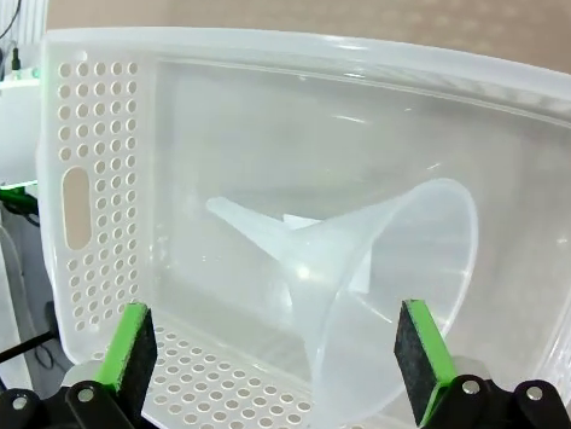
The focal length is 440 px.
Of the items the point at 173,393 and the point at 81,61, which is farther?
the point at 173,393

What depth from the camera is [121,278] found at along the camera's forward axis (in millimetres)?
291

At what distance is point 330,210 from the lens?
22.4 centimetres

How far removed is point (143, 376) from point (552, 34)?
19.7cm

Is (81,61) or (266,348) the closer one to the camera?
(81,61)

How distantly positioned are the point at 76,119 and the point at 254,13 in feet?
0.382

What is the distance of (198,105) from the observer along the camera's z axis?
9.79 inches

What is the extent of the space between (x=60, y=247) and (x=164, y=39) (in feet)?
0.507

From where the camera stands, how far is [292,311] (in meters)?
0.252

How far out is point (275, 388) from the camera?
0.263 metres

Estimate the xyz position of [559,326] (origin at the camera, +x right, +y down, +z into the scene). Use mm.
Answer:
(131, 55, 176)

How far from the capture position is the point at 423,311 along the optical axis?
0.130 metres

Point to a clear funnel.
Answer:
[380, 262]

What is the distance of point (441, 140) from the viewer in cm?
18.6

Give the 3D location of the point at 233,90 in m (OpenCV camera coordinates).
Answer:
(-0.028, -0.068, 0.234)

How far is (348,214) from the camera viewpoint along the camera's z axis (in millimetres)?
218

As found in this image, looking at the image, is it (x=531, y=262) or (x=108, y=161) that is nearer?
(x=531, y=262)
